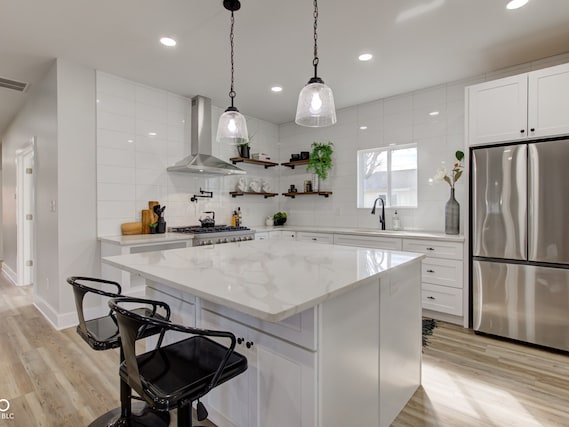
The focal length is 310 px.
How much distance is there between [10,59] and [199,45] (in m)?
1.96

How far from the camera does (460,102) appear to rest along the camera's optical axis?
3.59 m

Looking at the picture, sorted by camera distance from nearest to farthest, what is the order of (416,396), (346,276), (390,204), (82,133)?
1. (346,276)
2. (416,396)
3. (82,133)
4. (390,204)

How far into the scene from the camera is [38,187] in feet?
12.1

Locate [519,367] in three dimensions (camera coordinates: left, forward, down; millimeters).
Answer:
(-1784, 2337, 1168)

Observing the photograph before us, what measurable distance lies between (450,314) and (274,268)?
2.53 meters

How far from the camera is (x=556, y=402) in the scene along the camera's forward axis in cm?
191

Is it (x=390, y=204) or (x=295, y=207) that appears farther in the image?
(x=295, y=207)

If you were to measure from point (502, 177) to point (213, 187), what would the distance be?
3495mm

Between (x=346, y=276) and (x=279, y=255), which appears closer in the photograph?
(x=346, y=276)

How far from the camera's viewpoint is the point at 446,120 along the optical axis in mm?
3704

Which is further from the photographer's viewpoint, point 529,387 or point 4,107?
point 4,107

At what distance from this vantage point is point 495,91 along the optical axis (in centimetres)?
285

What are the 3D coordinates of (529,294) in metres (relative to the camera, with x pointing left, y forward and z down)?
(-2.11, 2.65, 0.70)

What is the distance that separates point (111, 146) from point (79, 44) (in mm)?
1018

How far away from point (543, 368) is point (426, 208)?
199 cm

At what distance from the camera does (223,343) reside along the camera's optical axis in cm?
150

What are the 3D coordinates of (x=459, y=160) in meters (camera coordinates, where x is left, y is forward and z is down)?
(-1.97, 3.47, -0.60)

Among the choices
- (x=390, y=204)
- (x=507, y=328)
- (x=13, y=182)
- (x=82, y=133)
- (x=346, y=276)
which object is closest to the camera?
(x=346, y=276)

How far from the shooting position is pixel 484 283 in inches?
114

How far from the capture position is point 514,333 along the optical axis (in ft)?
8.93

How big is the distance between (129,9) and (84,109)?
1431 millimetres

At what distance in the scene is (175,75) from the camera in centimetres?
348
